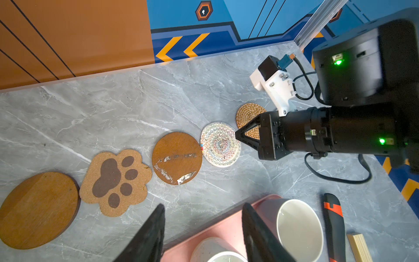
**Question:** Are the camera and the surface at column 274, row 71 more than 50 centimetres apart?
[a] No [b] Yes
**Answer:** a

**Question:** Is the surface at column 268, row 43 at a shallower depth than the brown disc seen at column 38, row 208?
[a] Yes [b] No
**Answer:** b

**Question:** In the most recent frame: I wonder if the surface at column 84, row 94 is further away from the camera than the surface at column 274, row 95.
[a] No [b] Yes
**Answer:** b

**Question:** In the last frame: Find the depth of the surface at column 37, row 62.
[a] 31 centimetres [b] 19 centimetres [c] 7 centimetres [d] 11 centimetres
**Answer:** a

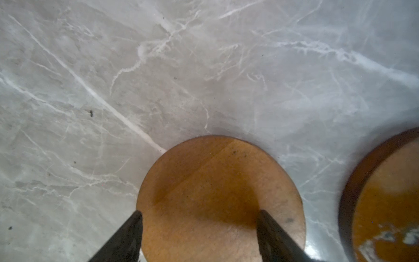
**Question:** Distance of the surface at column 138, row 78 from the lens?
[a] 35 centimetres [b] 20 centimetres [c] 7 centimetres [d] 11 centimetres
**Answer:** d

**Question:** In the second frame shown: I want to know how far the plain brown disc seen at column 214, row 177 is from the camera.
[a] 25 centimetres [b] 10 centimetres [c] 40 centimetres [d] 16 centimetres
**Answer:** b

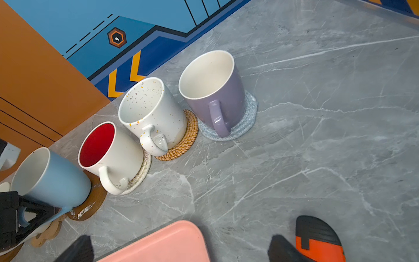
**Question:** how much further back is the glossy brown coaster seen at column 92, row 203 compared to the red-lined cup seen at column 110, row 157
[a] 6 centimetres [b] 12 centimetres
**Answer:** a

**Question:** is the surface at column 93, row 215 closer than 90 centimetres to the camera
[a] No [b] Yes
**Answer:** b

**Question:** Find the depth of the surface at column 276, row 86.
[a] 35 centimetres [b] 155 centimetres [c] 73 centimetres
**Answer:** a

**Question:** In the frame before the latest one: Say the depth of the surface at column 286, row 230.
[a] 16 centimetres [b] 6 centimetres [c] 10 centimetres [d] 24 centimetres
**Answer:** c

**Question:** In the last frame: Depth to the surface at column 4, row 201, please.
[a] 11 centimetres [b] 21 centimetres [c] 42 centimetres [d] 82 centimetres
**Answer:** b

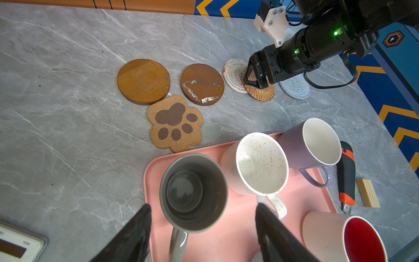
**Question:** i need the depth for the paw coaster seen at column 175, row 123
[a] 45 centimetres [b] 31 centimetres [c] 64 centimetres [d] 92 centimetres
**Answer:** b

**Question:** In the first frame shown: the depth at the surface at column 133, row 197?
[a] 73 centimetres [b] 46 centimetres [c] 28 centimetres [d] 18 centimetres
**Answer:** c

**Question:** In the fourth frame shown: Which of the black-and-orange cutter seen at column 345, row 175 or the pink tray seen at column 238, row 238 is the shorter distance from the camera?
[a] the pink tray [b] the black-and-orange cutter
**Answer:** a

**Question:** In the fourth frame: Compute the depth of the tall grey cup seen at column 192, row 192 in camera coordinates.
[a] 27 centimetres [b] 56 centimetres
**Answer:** a

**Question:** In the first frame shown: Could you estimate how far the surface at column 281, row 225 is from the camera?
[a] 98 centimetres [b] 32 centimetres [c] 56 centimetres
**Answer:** b

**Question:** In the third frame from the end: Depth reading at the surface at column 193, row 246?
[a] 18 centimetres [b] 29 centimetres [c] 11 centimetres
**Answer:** c

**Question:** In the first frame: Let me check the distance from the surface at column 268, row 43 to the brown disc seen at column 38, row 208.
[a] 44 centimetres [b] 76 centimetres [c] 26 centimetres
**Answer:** b

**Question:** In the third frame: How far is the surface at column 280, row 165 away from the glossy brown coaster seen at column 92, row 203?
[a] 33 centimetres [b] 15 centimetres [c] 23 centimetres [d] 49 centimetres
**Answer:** a

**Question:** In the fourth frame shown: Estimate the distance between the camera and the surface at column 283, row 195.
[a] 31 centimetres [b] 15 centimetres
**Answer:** a

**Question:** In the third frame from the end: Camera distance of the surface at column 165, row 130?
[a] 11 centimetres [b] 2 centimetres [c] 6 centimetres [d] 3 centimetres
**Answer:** a

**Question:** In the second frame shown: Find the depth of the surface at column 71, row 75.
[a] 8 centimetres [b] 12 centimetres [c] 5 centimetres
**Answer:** b

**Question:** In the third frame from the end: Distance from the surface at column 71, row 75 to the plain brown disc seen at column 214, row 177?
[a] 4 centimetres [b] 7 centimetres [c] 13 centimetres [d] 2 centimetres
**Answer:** c

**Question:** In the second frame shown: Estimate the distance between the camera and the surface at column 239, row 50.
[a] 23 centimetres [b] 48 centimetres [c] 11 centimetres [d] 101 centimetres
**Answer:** c

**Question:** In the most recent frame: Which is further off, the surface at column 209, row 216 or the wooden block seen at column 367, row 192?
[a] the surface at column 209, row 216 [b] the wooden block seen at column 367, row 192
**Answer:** b

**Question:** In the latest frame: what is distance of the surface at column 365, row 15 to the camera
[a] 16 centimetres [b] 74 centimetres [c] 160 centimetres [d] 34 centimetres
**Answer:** a

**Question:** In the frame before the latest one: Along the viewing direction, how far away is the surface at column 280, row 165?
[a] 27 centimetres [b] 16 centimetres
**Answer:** a

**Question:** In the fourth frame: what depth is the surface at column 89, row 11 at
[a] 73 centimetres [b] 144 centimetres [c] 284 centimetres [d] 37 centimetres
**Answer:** d

